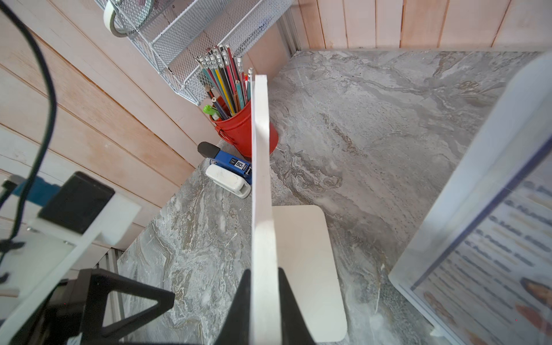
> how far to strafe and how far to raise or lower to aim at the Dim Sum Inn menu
To point right at the Dim Sum Inn menu, I need to shift 0.135 meters right and 0.029 meters down.
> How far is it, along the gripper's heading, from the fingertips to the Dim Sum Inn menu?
The forward distance from the fingertips along the gripper's pointing direction to the Dim Sum Inn menu is 0.017 meters.
